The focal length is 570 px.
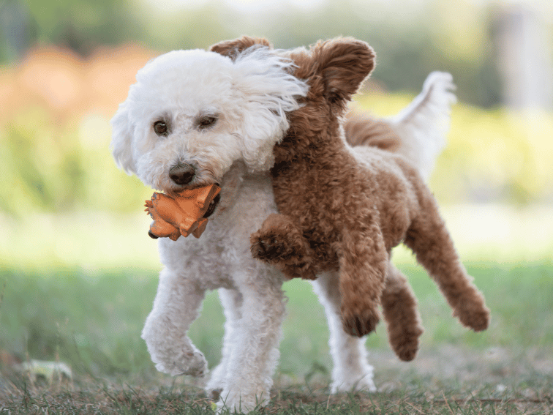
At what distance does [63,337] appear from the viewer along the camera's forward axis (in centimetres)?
401

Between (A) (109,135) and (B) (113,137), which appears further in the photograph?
(A) (109,135)

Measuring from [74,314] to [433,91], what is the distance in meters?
3.45

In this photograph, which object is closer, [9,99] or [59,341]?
[59,341]

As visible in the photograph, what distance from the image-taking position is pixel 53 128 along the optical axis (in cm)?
1041

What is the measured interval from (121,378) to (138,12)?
1731 centimetres

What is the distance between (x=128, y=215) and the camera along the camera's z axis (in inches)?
404

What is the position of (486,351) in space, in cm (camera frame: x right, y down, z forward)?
(159, 109, 429)

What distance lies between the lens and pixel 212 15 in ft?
61.9

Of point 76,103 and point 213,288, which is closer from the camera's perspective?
point 213,288

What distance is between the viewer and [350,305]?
2.06 metres

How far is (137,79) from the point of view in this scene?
2.29 m

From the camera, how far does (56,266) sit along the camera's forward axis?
6892 mm

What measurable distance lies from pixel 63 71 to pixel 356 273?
1186cm

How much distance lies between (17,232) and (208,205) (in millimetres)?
7689

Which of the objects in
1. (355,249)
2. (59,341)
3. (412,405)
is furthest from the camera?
(59,341)

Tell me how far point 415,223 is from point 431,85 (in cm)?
130

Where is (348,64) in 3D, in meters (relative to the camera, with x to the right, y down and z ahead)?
(0.29, -0.57, 2.27)

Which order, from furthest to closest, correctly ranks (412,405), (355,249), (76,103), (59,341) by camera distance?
1. (76,103)
2. (59,341)
3. (412,405)
4. (355,249)

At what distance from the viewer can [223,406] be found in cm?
227

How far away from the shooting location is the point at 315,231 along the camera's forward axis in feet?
7.46

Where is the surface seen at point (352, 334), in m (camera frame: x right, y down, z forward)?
(0.28, 0.47, 2.08)

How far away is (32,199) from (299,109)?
8894 millimetres
